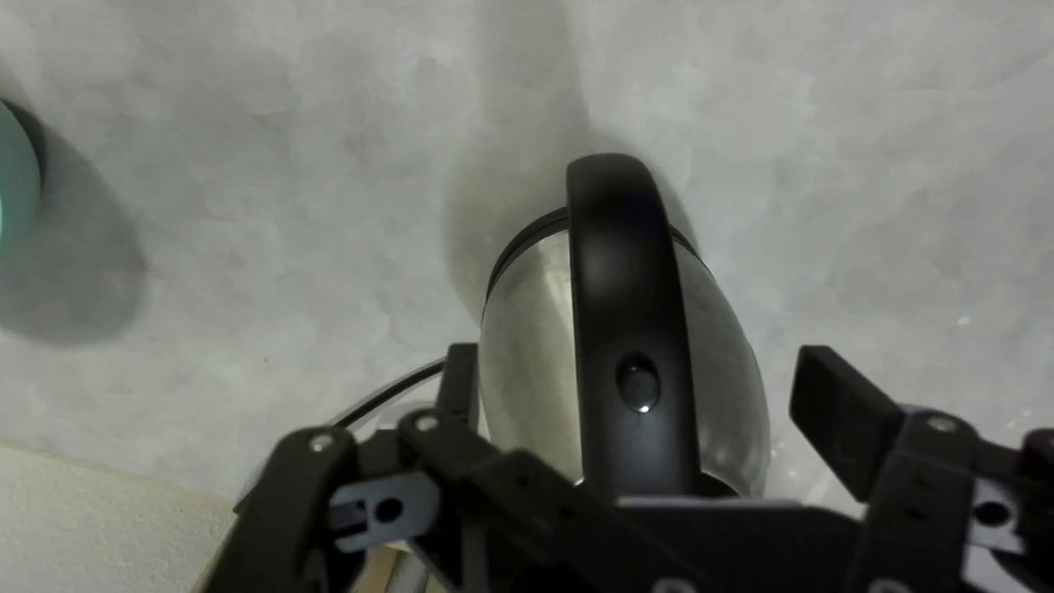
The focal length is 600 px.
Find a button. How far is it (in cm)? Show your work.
Position in the image: (638, 385)
Endpoints: (627, 357), (649, 411)
Span in the image = √((649 - 627)² + (411 - 357)²) = 58 px
Real span ≈ 1.9 cm
Depth = focal length × real span / span in the image = 600 × 1.9 / 58 = 19.7 cm
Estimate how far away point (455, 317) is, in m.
0.444
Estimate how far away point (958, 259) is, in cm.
41.5
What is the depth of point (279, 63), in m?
0.375
